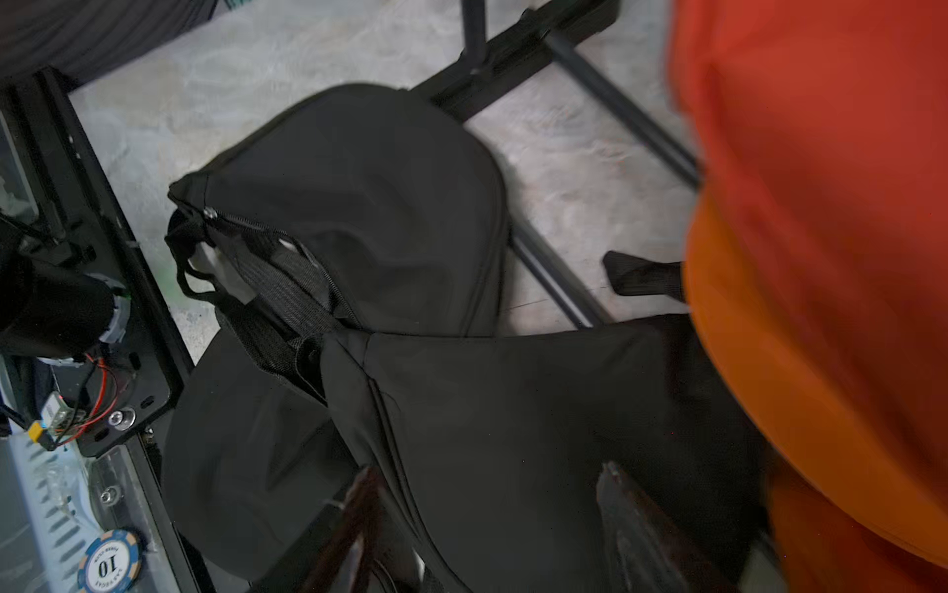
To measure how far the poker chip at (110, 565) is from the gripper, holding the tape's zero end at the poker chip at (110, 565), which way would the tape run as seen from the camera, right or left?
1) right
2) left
1
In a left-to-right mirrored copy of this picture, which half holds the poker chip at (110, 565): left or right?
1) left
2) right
2
